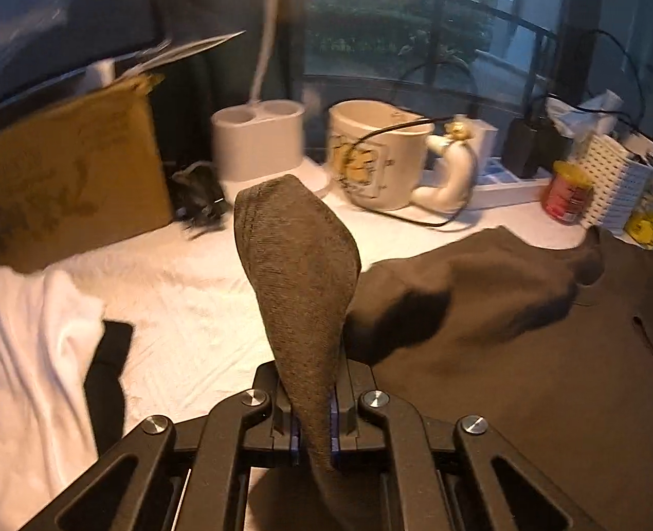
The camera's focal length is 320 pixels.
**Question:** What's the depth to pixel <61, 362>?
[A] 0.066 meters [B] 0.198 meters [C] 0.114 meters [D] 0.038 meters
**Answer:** C

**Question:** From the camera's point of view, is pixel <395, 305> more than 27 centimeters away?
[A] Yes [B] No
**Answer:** B

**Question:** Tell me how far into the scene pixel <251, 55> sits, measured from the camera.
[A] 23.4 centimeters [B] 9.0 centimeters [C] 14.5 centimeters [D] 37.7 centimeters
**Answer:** A

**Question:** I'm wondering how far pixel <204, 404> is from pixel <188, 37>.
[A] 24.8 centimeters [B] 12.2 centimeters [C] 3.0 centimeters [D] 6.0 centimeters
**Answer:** A

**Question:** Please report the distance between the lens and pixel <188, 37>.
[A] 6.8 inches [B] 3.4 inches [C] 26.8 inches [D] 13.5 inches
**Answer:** A

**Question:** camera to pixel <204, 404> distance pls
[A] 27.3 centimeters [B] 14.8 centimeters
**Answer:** B

